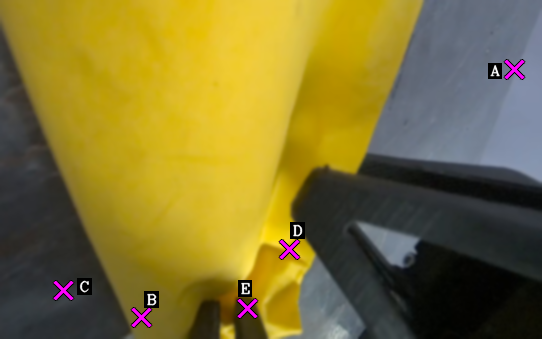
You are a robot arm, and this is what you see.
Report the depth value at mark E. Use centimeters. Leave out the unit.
8.6
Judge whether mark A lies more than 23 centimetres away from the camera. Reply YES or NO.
YES
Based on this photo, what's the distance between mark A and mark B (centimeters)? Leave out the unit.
48.0
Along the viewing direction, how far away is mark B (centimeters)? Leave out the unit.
8.3
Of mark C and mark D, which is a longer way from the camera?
mark D
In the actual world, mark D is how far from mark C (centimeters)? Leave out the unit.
6.9
